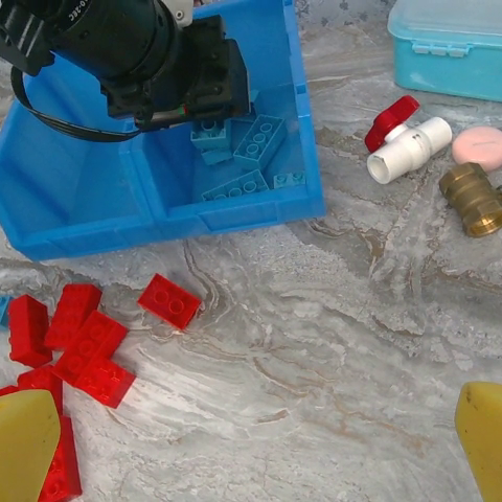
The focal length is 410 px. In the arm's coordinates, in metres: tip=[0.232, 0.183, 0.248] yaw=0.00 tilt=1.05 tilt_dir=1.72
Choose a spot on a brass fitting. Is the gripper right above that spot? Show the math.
Brass fitting: pixel (469, 199)
Spot straight below the gripper: (343, 481)
Error right in the picture: about 0.133 m
Error up in the picture: about 0.197 m
Picture right, in the arm's axes = (cos(yaw), sin(yaw)) = (cos(0.00), sin(0.00)) = (1.000, 0.000)
Picture up, in the arm's axes = (-sin(yaw), cos(yaw)) = (0.000, 1.000)
Move = error right * picture right + error up * picture up = 0.133 * (1.000, 0.000) + 0.197 * (0.000, 1.000) = (0.133, 0.197) m
Target = tip + move = (0.232, 0.183) + (0.133, 0.197) = (0.365, 0.380) m
Distance to move = sqrt(0.133^2 + 0.197^2) = 0.238 m
Lined up (within 0.02 m)? 0.238 >= 0.02, so no
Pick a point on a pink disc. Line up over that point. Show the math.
Pink disc: pixel (481, 146)
Spot straight below the gripper: (343, 481)
Error right in the picture: about 0.164 m
Error up in the picture: about 0.261 m
Picture right, in the arm's axes = (cos(yaw), sin(yaw)) = (cos(0.00), sin(0.00)) = (1.000, 0.000)
Picture up, in the arm's axes = (-sin(yaw), cos(yaw)) = (0.000, 1.000)
Move = error right * picture right + error up * picture up = 0.164 * (1.000, 0.000) + 0.261 * (0.000, 1.000) = (0.164, 0.261) m
Target = tip + move = (0.232, 0.183) + (0.164, 0.261) = (0.396, 0.444) m
Distance to move = sqrt(0.164^2 + 0.261^2) = 0.308 m
Already lined up (within 0.02 m)? 0.308 >= 0.02, so no
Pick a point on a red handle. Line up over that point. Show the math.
Red handle: pixel (377, 133)
Spot straight below the gripper: (343, 481)
Error right in the picture: about 0.076 m
Error up in the picture: about 0.295 m
Picture right, in the arm's axes = (cos(yaw), sin(yaw)) = (cos(0.00), sin(0.00)) = (1.000, 0.000)
Picture up, in the arm's axes = (-sin(yaw), cos(yaw)) = (0.000, 1.000)
Move = error right * picture right + error up * picture up = 0.076 * (1.000, 0.000) + 0.295 * (0.000, 1.000) = (0.076, 0.295) m
Target = tip + move = (0.232, 0.183) + (0.076, 0.295) = (0.308, 0.478) m
Distance to move = sqrt(0.076^2 + 0.295^2) = 0.305 m
Already lined up (within 0.02 m)? 0.305 >= 0.02, so no
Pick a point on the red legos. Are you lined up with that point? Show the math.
Red legos: pixel (84, 340)
Spot straight below the gripper: (343, 481)
Error right in the picture: about -0.212 m
Error up in the picture: about 0.116 m
Picture right, in the arm's axes = (cos(yaw), sin(yaw)) = (cos(0.00), sin(0.00)) = (1.000, 0.000)
Picture up, in the arm's axes = (-sin(yaw), cos(yaw)) = (0.000, 1.000)
Move = error right * picture right + error up * picture up = -0.212 * (1.000, 0.000) + 0.116 * (0.000, 1.000) = (-0.212, 0.116) m
Target = tip + move = (0.232, 0.183) + (-0.212, 0.116) = (0.020, 0.299) m
Distance to move = sqrt((-0.212)^2 + 0.116^2) = 0.242 m
Lined up (within 0.02 m)? 0.242 >= 0.02, so no
